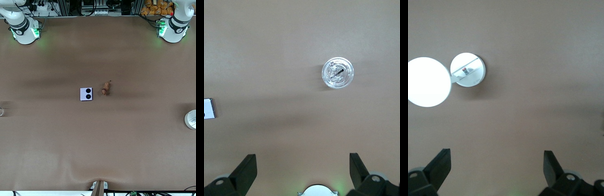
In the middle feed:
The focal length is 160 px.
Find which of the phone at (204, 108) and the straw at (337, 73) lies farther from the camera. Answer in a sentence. When the phone at (204, 108) and the straw at (337, 73) are compared by camera distance, the farther is the phone.
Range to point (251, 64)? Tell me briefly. The z-distance from the camera to point (251, 64) is 64.3 centimetres.
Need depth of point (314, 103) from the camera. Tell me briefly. The distance from the camera to point (314, 103) is 64.4 centimetres.
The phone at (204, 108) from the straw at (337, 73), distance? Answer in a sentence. The phone at (204, 108) and the straw at (337, 73) are 56.6 centimetres apart.
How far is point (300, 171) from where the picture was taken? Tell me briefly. Along the camera's viewing axis, point (300, 171) is 71.2 centimetres out.
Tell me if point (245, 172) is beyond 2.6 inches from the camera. Yes.
